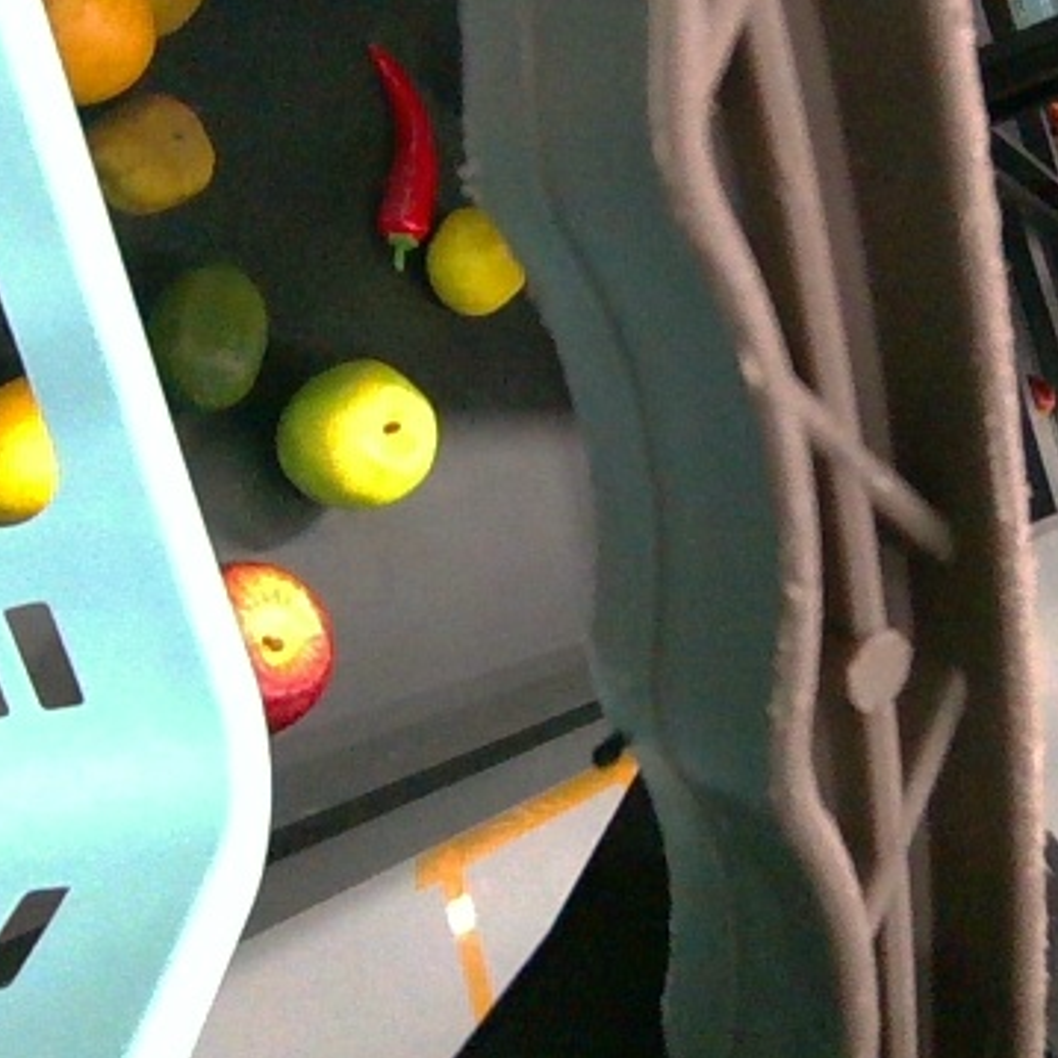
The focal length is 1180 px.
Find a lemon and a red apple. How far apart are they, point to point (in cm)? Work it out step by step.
Lemon: pixel (473, 272), depth ≈ 73.8 cm
Red apple: pixel (284, 620), depth ≈ 52.0 cm
Gap across the image ≈ 18.9 cm
Depth gap = 73.8 - 52.0 = 21.8 cm
Total distance = √(gap across the image² + depth gap²) = √(18.9² + 21.8²) = 28.9 cm
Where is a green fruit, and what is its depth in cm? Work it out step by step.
Position in the image: (210, 316)
Edge pixels: (190, 273), (234, 405)
Size in the image = √((234 - 190)² + (405 - 273)²) = 139 px
Real size ≈ 6.5 cm
Distance = focal length · real size / size in the image = 1180 · 6.5 / 139 = 55.2 cm
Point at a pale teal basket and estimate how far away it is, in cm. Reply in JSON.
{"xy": [86, 806], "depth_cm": 23.2}
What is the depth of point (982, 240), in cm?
6.6
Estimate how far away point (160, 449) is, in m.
0.215
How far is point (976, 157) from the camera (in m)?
0.066
